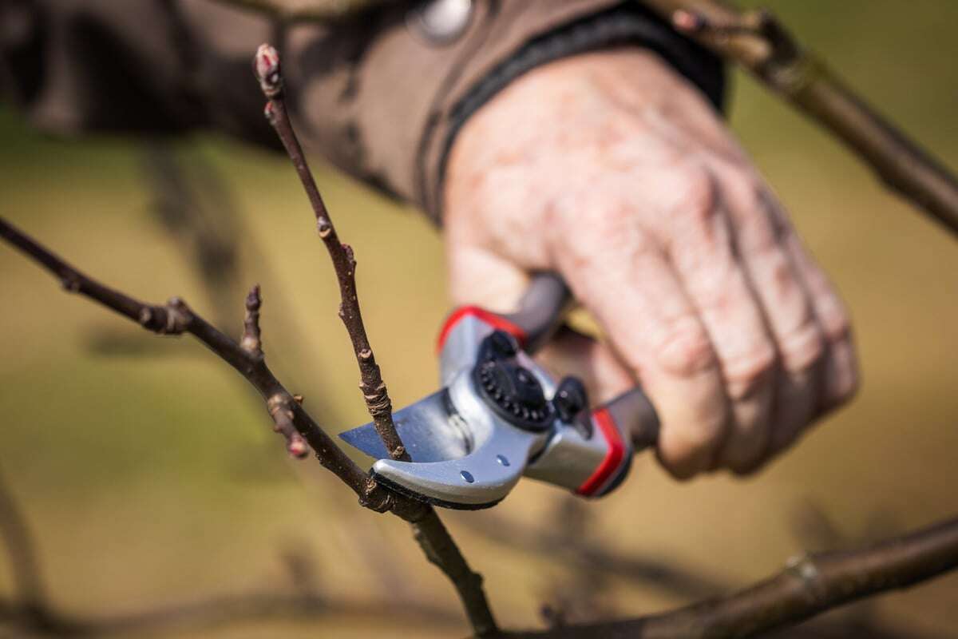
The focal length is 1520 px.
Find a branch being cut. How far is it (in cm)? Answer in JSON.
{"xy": [336, 254], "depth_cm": 36.4}
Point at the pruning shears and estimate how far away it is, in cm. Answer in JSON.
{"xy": [507, 414], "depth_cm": 45.8}
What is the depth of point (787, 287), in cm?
53.4
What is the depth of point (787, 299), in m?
0.533
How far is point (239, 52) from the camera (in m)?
0.643
